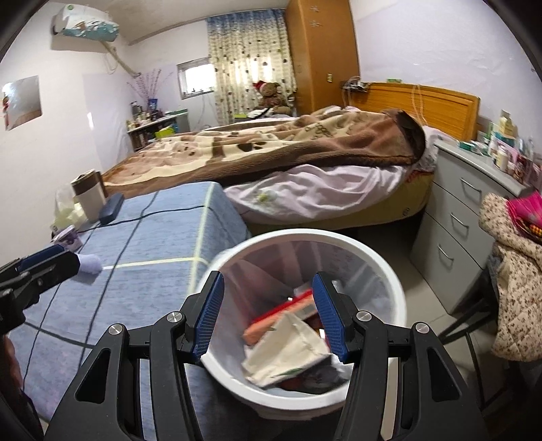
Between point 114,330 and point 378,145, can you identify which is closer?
point 114,330

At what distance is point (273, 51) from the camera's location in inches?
74.87

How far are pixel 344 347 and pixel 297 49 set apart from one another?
252.9cm

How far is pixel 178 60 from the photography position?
1886mm

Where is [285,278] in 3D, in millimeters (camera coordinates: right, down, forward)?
(33, 87, 334)

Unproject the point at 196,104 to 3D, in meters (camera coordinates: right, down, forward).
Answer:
(-0.892, -1.565, 2.295)

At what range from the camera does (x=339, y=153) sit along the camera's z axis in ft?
2.11

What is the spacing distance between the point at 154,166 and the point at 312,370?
1.04 metres

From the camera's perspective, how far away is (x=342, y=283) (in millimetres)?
299

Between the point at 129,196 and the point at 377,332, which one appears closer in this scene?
the point at 377,332

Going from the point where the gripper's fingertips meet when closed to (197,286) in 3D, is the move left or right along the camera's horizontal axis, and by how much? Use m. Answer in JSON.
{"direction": "left", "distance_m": 0.086}

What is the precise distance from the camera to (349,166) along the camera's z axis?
637 mm

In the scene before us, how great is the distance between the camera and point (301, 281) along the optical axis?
0.34 metres

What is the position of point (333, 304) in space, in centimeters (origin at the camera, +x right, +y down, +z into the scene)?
(3.1, 3.6, 8.7)

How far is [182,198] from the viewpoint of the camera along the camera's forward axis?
1.486 feet

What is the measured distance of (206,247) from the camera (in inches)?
12.49

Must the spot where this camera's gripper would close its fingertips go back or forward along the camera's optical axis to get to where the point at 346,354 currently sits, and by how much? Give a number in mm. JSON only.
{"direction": "back", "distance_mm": 67}

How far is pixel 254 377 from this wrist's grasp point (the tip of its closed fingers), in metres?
0.14

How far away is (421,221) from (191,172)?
0.96 m

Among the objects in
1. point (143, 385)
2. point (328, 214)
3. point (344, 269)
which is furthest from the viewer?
point (328, 214)

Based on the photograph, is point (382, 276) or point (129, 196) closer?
point (382, 276)

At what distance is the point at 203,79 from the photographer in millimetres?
2140

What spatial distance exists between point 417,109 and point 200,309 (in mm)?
1445

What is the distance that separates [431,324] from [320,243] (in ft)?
2.30

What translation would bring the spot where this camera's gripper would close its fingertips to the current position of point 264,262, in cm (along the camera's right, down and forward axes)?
(-0.3, 1.8, 18.0)

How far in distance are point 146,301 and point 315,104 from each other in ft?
6.72

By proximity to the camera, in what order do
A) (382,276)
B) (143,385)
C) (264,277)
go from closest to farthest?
(143,385) → (382,276) → (264,277)
